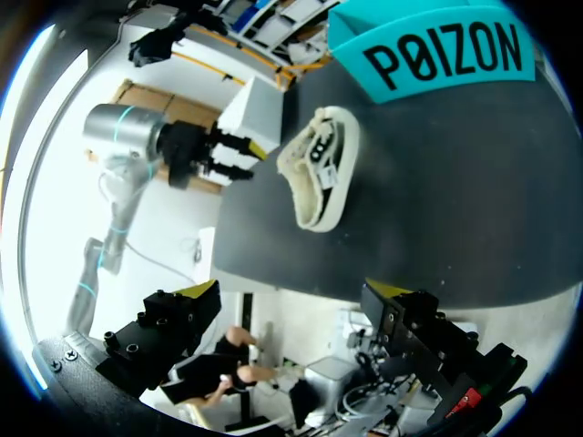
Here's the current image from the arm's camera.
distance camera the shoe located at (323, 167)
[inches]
12.1in

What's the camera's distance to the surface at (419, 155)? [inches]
9.7in

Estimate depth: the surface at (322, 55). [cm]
167.8cm

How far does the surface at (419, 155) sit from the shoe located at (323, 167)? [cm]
16.2cm

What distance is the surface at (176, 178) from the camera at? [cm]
25.4cm

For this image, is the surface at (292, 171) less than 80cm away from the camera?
yes

